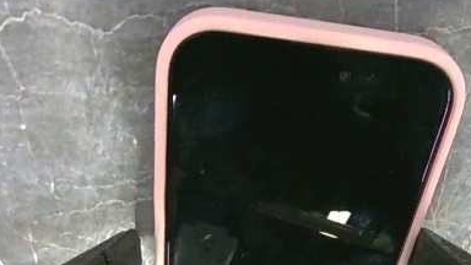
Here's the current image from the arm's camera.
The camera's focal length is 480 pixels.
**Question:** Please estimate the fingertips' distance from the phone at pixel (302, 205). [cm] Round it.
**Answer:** About 2 cm

